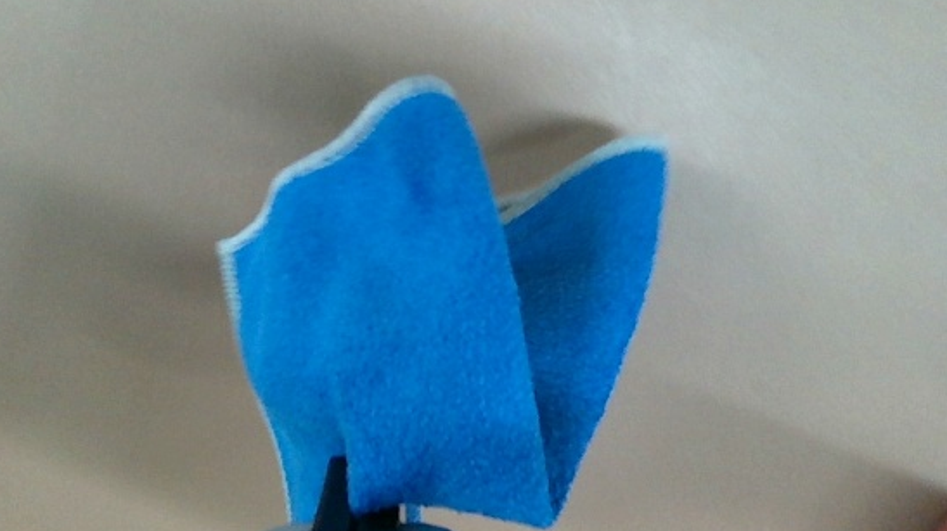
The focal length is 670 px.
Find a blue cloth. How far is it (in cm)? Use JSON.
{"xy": [435, 331], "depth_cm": 13.8}
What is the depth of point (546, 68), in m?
0.259
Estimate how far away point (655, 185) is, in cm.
24.1
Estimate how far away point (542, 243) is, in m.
0.203
